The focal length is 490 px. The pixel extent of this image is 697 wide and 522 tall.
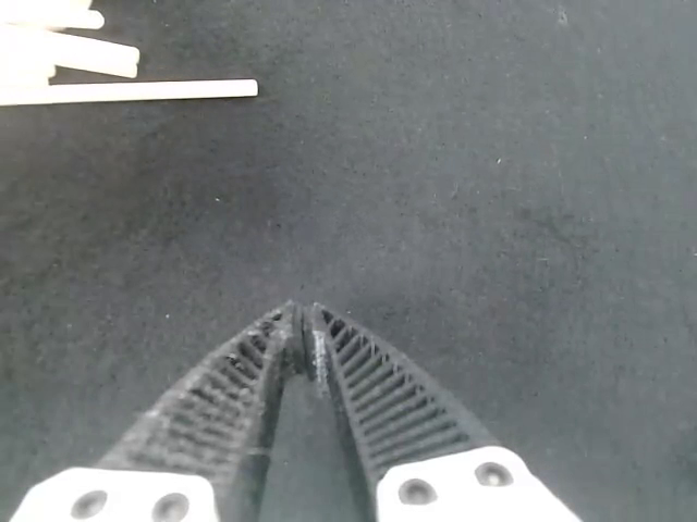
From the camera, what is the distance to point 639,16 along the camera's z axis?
24.4cm

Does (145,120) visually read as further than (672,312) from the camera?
No

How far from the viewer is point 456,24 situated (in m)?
0.217

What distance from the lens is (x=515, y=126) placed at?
0.210 m

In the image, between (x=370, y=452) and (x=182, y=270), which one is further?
(x=182, y=270)

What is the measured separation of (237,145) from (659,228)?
0.180 meters

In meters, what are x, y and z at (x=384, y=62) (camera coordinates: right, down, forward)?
(0.017, -0.079, 0.203)

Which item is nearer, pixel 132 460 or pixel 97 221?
pixel 132 460

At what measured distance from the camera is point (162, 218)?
16.6 centimetres

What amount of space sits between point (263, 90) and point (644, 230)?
0.169 m

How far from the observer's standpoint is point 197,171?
173 millimetres

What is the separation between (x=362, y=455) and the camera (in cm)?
8.7

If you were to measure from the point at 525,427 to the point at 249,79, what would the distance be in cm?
16.3

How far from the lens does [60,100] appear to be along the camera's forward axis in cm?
16.7

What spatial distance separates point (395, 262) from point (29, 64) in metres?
0.141

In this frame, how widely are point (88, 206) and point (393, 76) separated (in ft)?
0.410

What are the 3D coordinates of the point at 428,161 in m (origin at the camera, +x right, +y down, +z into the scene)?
(0.034, -0.037, 0.196)

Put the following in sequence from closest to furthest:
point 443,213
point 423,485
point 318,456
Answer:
point 423,485 → point 318,456 → point 443,213

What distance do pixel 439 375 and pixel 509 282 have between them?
0.047 m

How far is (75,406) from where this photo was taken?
0.147 metres

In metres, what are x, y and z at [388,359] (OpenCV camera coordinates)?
(0.010, 0.023, 0.110)

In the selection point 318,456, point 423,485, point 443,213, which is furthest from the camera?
point 443,213

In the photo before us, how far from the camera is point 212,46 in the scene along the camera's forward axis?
18.7cm
